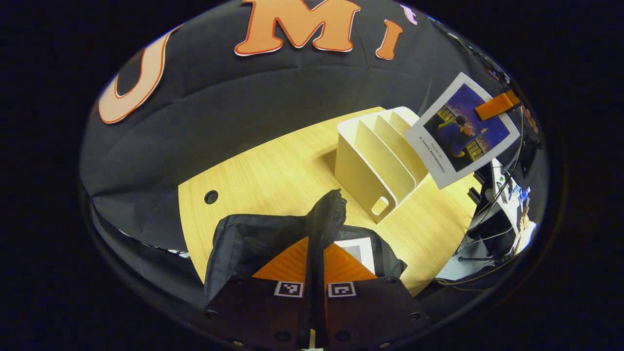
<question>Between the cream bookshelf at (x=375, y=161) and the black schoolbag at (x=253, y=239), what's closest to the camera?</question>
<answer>the black schoolbag</answer>
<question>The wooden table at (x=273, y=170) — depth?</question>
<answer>0.503 m</answer>
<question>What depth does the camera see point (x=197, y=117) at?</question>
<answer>0.314 m</answer>
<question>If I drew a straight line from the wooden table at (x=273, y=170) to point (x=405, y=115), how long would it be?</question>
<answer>0.481 m</answer>
